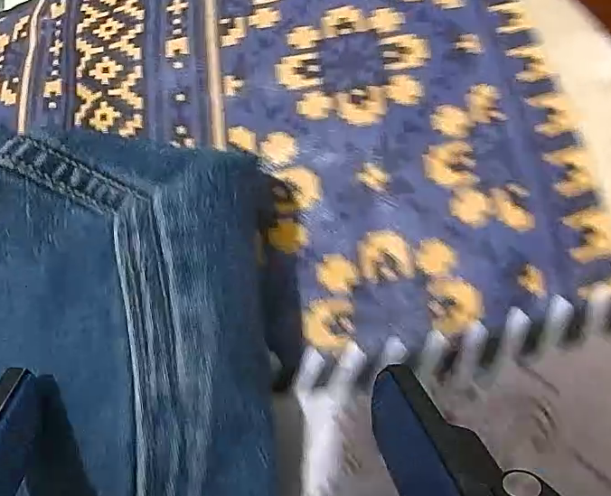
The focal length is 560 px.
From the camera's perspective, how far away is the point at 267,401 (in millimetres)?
119

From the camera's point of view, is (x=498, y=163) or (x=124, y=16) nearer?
(x=498, y=163)

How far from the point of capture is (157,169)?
0.467 ft

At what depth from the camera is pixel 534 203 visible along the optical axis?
127 millimetres

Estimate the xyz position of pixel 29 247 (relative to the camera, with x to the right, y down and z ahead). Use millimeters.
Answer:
(-76, 0, 140)

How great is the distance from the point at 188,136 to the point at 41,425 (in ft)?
0.293

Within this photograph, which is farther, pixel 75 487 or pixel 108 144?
pixel 108 144

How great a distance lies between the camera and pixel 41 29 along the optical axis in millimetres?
179

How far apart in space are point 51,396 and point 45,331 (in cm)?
1.8

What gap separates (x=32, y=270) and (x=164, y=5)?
10.0cm

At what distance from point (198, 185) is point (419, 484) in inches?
3.46

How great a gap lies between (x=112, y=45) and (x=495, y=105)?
0.123 metres

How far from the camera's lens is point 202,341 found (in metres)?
0.118

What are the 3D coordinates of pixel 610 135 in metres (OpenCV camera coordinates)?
(0.082, -0.028, 0.129)

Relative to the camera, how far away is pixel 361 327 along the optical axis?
0.435 ft

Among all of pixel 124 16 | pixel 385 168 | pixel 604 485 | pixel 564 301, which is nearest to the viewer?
pixel 604 485

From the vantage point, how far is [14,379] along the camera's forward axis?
0.322 feet

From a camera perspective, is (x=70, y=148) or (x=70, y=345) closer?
(x=70, y=345)

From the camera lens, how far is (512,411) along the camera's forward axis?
0.114 metres

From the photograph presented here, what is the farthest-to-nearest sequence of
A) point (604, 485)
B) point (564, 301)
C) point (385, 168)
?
point (385, 168)
point (564, 301)
point (604, 485)

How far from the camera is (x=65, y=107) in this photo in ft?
0.538

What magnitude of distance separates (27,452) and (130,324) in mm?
38

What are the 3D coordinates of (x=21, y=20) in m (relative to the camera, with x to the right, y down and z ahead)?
(-0.109, -0.090, 0.183)
